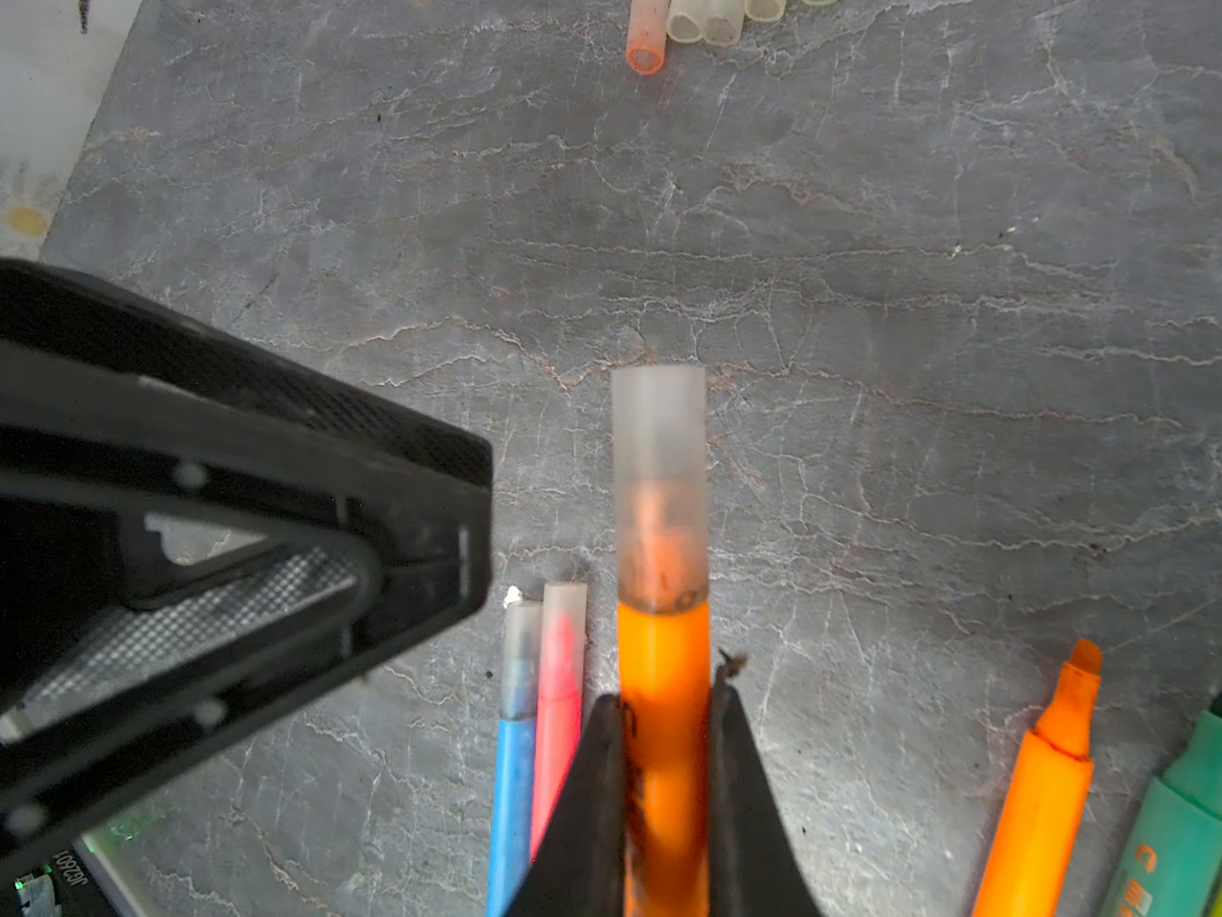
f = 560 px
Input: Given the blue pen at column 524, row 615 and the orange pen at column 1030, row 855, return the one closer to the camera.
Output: orange pen
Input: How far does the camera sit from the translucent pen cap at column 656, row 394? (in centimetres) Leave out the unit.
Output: 8.5
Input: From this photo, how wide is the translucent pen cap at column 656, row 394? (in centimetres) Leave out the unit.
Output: 1.4
